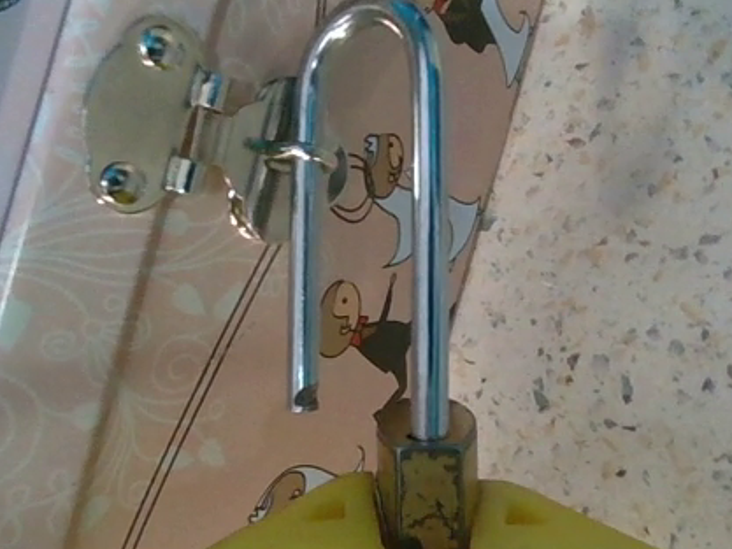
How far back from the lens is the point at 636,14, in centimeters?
Approximately 12.3 centimeters.

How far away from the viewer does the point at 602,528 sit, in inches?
2.9 inches from the camera.

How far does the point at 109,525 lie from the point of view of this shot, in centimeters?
Depth: 9.3 centimeters.

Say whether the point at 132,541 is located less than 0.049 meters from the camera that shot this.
no

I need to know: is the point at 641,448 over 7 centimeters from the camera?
yes

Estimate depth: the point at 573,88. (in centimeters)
It's roughly 12.9 centimeters from the lens.

